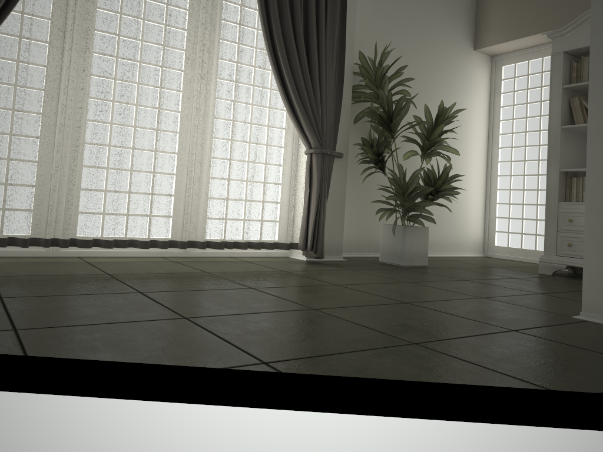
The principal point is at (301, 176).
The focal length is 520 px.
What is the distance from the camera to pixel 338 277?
139 inches

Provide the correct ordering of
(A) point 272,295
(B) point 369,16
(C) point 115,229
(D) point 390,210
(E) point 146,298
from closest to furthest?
1. (E) point 146,298
2. (A) point 272,295
3. (C) point 115,229
4. (D) point 390,210
5. (B) point 369,16

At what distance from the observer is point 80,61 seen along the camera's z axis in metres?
3.47

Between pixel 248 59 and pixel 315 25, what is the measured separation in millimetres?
643

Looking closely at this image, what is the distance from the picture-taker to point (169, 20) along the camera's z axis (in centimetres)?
379

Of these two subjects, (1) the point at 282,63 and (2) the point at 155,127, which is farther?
(1) the point at 282,63

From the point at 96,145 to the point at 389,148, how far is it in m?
2.72

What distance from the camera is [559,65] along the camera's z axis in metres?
4.73

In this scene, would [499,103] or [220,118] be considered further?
[499,103]

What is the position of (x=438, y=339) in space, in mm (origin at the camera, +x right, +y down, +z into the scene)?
(508, 605, 1929)

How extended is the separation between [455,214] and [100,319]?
4913 millimetres

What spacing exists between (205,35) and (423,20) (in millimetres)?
2872

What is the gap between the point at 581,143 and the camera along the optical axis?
16.0ft

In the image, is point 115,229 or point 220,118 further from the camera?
point 220,118

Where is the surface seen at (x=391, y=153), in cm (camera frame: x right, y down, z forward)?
(84, -22, 487)

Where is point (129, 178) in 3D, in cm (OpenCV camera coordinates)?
(-121, 1, 366)

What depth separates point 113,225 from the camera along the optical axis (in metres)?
3.54

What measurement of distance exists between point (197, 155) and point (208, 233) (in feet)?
2.02

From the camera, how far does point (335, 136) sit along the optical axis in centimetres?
453

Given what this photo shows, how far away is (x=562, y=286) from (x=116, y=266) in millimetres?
3165

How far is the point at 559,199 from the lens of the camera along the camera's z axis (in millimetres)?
4653

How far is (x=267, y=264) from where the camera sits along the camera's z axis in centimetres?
403

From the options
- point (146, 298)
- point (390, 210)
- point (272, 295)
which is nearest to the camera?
point (146, 298)
